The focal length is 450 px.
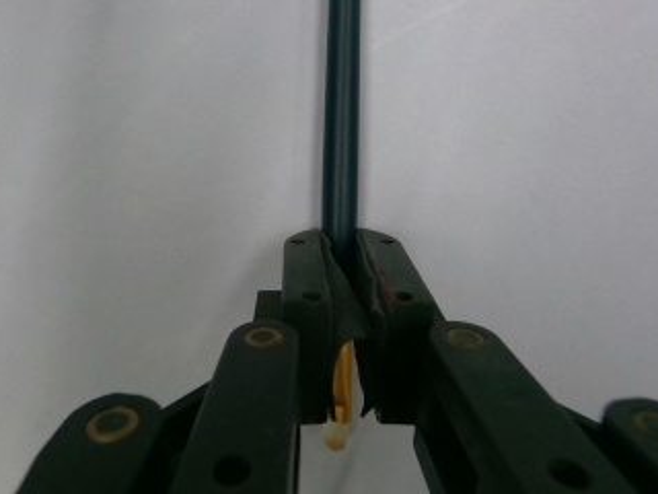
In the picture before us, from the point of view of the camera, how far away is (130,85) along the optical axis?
0.098 meters

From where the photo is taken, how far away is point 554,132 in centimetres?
10.5

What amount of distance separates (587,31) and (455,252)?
0.181 feet

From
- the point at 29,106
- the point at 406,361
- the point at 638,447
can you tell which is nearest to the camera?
the point at 638,447

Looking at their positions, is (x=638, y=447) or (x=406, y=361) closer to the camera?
(x=638, y=447)

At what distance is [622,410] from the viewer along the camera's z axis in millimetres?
59

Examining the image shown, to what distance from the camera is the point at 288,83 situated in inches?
3.93

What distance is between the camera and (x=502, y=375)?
6.3 cm

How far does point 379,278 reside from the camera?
0.260 ft

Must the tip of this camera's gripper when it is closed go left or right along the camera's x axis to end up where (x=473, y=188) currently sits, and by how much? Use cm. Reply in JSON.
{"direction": "right", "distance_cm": 3.2}

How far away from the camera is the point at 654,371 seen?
11.6 cm

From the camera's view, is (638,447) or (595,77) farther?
(595,77)

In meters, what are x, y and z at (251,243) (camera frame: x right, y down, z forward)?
(-0.019, -0.001, 0.106)

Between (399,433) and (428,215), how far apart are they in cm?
5.5

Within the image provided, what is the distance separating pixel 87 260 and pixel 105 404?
0.194 feet

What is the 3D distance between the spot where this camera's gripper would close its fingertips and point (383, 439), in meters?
0.043

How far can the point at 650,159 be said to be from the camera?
0.107 meters

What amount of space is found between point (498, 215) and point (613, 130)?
31 mm

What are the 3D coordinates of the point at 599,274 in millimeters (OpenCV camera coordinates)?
(64, 7, 111)

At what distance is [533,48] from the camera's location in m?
0.101

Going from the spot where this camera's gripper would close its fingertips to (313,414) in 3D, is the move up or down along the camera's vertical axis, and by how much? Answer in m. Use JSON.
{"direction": "down", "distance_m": 0.021}

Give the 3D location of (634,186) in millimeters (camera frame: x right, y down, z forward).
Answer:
(70, -14, 108)

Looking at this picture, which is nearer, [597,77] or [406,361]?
[406,361]

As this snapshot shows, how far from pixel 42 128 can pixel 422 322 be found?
0.094 metres

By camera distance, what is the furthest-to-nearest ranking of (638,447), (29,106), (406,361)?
(29,106), (406,361), (638,447)

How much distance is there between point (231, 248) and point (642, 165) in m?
0.097

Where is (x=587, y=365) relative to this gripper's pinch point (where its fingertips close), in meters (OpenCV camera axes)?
(0.063, 0.022, 0.001)
